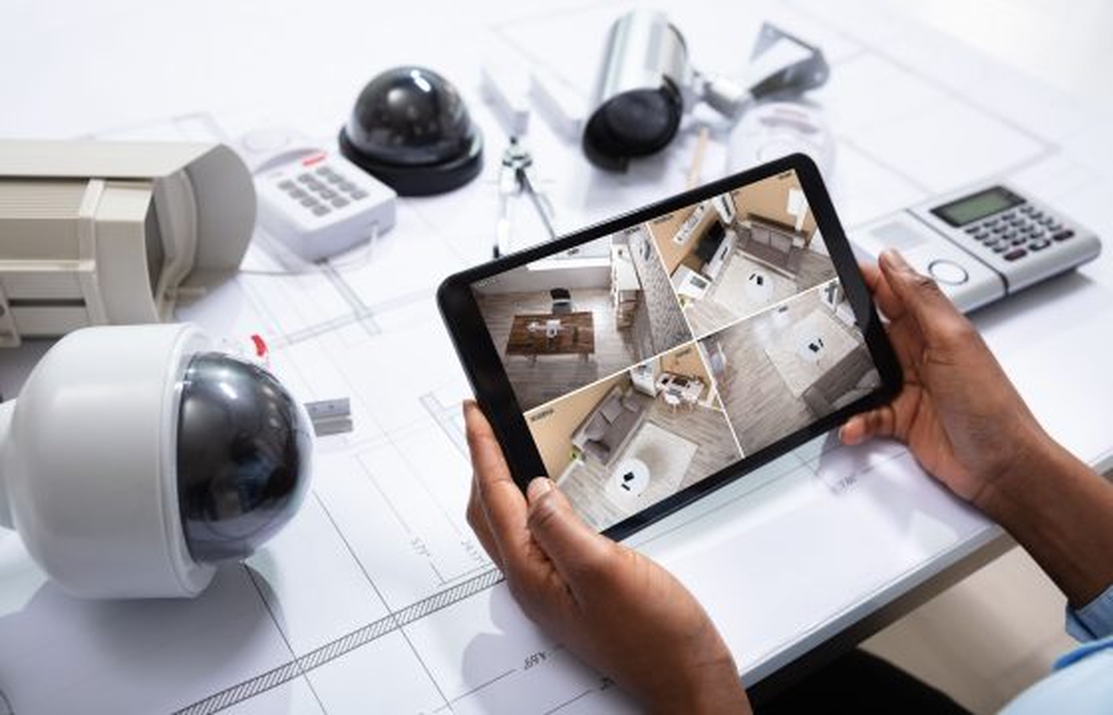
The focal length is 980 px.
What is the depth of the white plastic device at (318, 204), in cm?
103.0
